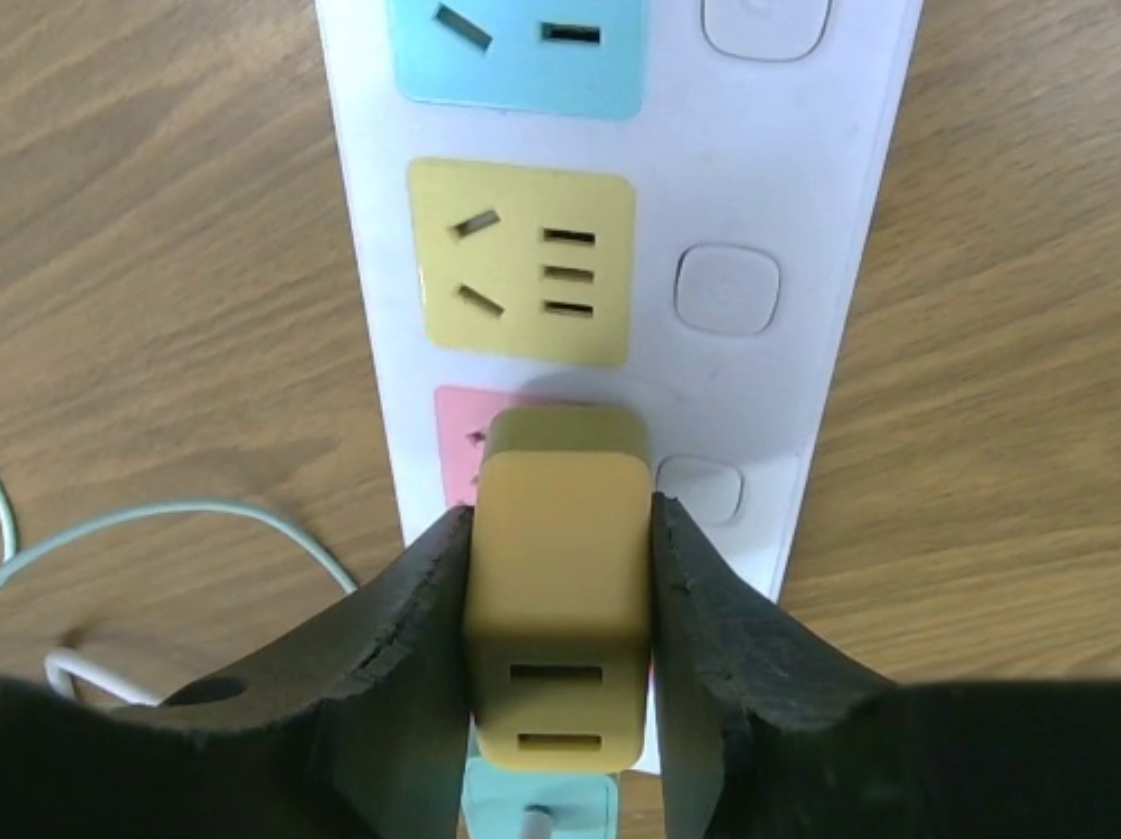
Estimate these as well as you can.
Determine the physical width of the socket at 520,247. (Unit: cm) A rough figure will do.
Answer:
3 centimeters
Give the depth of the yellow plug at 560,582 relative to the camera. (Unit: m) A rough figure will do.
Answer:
0.12 meters
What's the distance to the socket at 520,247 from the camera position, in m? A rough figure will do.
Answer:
0.13 meters
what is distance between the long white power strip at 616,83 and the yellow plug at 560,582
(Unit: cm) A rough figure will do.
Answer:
7 centimeters
